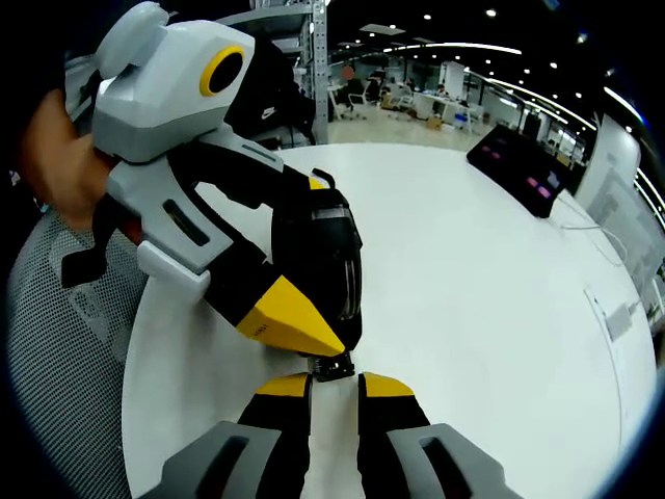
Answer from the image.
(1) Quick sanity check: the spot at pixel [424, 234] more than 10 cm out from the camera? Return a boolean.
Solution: true
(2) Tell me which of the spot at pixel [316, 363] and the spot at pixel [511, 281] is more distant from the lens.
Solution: the spot at pixel [511, 281]
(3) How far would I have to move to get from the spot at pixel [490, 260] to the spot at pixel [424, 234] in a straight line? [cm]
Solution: 8.3 cm
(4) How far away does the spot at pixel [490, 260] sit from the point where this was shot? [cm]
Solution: 19.8 cm
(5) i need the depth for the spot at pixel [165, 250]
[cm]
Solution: 6.4 cm
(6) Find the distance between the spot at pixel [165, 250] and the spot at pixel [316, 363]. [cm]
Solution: 11.0 cm
